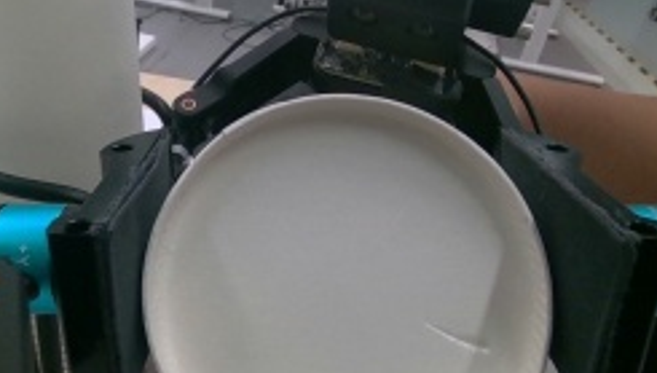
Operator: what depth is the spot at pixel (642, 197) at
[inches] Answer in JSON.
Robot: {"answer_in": 13.0}
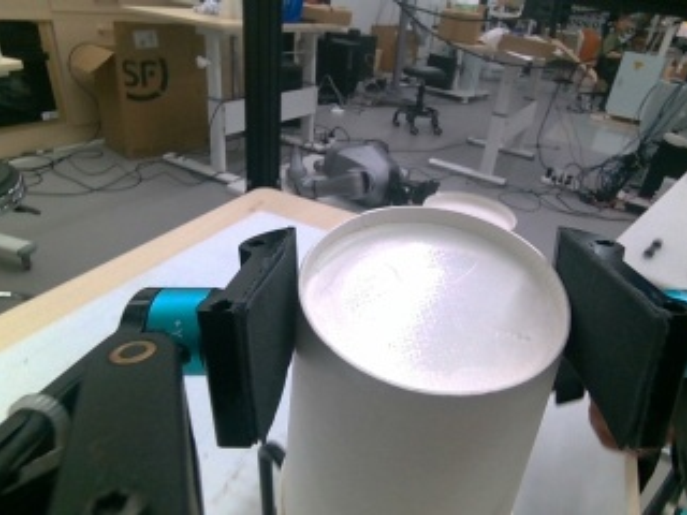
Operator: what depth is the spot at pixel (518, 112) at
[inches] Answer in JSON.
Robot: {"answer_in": 105.5}
